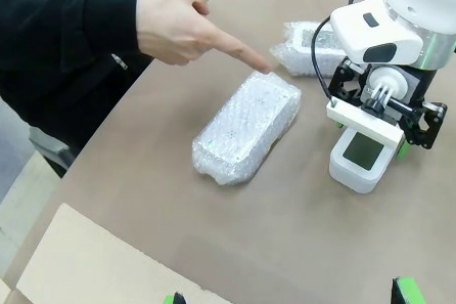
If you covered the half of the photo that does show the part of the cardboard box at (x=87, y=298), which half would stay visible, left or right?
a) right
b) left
a)
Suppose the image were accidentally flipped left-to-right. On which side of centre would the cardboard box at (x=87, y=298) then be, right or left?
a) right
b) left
a)
